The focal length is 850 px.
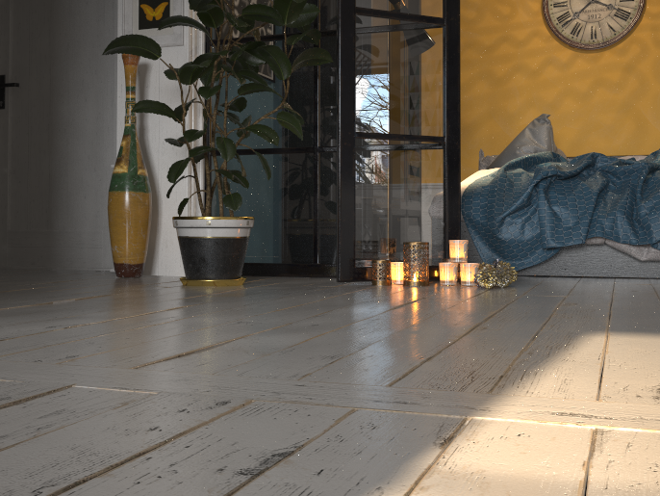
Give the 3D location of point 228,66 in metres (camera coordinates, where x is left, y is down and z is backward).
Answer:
(0.43, -0.77, -3.57)

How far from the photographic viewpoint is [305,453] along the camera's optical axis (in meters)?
0.97

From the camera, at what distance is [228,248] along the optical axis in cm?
360

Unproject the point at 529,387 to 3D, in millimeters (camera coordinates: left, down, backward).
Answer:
(-316, 220, -1370)

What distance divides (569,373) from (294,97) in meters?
2.99

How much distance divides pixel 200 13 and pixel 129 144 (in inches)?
33.5

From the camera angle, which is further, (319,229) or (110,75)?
(110,75)

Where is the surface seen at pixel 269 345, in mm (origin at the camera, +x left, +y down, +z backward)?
(131, 210, -1862)

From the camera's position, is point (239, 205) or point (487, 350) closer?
point (487, 350)

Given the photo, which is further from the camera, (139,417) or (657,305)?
(657,305)

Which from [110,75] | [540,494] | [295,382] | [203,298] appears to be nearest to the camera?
[540,494]

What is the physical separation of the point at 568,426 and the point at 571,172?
3407mm

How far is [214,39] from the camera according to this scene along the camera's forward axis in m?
4.39

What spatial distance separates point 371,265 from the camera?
12.1 ft

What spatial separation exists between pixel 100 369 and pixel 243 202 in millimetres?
2896

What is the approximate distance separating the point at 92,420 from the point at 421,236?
2.91 metres

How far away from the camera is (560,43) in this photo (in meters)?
6.40

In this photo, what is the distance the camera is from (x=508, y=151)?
565 cm

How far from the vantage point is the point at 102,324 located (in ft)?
7.29

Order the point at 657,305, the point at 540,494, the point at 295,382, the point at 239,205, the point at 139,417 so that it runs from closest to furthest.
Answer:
the point at 540,494 < the point at 139,417 < the point at 295,382 < the point at 657,305 < the point at 239,205

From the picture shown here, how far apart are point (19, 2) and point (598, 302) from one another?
12.8ft

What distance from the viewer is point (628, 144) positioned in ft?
20.6

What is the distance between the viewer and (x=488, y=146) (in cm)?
659
